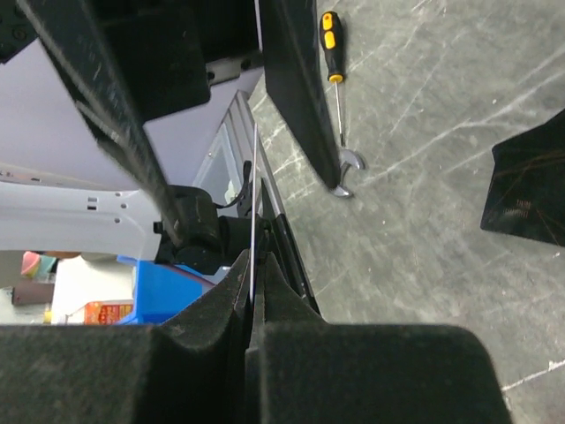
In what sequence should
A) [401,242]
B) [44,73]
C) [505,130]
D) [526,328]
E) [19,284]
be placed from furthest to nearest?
[19,284] > [44,73] > [401,242] > [505,130] > [526,328]

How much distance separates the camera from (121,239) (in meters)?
0.379

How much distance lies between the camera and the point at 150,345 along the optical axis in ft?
0.108

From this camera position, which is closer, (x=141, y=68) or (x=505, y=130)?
(x=141, y=68)

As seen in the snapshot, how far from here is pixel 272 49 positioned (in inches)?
6.27

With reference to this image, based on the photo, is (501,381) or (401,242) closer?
(501,381)

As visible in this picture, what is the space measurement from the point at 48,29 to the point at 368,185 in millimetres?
290

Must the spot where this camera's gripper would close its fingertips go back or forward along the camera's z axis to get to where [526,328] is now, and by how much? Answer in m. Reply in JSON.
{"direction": "forward", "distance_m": 0.083}

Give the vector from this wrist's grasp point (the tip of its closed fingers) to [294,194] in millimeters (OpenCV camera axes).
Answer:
(24, -39, 321)

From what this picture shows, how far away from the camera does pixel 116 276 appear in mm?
2798

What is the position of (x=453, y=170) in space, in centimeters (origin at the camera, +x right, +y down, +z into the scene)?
(12.8, -3.2, 29.0)

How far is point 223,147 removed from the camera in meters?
0.669

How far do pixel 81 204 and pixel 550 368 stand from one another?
1.274 ft

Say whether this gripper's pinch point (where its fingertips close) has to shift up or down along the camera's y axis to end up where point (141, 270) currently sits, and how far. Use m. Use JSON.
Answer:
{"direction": "down", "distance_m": 0.075}

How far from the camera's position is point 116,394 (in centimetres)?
2.9

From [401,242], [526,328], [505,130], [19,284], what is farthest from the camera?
[19,284]

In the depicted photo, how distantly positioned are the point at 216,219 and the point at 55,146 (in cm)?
40.4

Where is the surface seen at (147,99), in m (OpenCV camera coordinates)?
(-0.063, -0.053, 0.177)

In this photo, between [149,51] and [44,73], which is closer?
[149,51]

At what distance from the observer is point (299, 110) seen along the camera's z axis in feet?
0.502

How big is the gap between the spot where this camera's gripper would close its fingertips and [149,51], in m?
0.100

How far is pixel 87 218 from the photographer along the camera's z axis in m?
0.361

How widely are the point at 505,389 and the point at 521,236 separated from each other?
95 mm

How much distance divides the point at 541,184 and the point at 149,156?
0.721ft

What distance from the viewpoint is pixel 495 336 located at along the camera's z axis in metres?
0.247

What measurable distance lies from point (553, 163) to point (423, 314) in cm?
13.6

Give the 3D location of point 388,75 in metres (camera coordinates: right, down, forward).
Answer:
(0.100, -0.129, 0.362)
